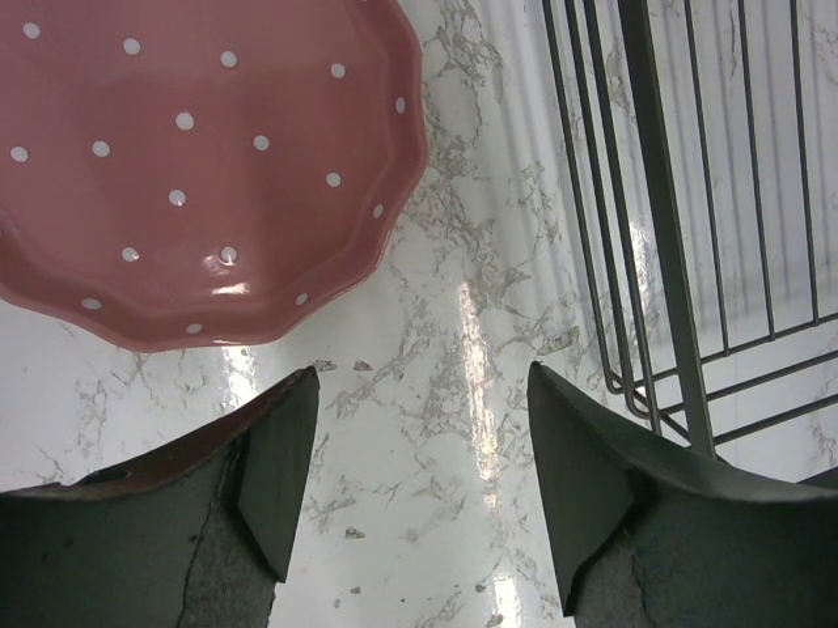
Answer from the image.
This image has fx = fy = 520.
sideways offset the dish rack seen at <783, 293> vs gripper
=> 21.6 cm right
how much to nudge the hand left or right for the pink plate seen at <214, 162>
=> 8.8 cm left
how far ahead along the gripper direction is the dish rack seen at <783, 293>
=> 12.3 cm
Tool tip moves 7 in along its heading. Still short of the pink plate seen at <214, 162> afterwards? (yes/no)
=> no
